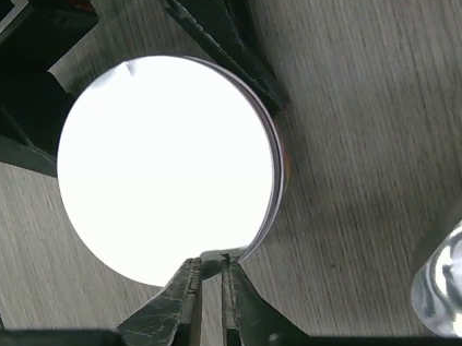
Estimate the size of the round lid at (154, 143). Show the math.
Physical span ≈ 6.9 cm
Opposite edges: (120, 66), (203, 252)
Span in the image = √((203 - 120)² + (252 - 66)²) = 204 px
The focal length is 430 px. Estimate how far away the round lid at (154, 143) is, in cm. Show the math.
Distance from the camera = focal length × physical span / span in the image = 430 × 6.9 / 204 = 14.5 cm
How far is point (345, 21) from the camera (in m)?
0.181
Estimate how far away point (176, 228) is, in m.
0.148
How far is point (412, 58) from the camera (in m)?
0.177
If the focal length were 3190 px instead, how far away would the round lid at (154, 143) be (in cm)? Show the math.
Distance from the camera = focal length × physical span / span in the image = 3190 × 6.9 / 204 = 107.9 cm
